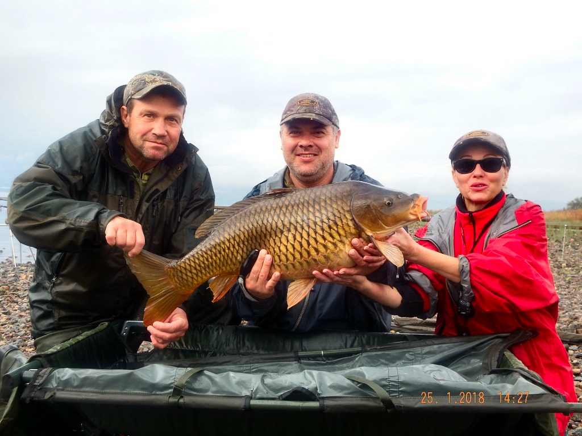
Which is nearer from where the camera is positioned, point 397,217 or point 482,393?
point 482,393

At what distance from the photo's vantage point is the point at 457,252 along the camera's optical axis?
179 cm

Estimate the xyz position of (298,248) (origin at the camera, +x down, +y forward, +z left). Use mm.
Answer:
(101, 1510, -25)

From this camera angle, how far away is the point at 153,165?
2072 mm

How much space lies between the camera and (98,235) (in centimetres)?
166

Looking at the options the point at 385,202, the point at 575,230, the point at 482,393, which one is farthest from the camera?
the point at 575,230

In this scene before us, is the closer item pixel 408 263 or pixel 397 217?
pixel 397 217

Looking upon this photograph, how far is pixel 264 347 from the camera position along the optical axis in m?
1.92

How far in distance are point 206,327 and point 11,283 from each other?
460 centimetres

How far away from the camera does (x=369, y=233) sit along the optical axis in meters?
1.47

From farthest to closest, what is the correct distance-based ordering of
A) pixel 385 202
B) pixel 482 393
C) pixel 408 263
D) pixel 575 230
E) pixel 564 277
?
pixel 575 230
pixel 564 277
pixel 408 263
pixel 385 202
pixel 482 393

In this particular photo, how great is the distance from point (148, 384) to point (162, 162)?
45.1 inches

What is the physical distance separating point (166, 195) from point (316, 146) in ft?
2.30

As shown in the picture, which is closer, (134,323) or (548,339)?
(548,339)

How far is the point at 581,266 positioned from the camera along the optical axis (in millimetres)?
6820

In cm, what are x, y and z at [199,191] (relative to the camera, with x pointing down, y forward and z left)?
(-13, 215, 42)

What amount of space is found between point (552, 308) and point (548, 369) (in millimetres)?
214

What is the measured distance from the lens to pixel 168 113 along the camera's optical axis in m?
1.96

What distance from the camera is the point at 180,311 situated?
1.96 meters

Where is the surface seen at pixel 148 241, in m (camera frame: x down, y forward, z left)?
(0.10, 2.06, 0.63)

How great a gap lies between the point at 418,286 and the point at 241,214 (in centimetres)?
73

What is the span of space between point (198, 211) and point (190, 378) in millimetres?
1082

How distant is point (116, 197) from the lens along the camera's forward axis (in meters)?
1.98
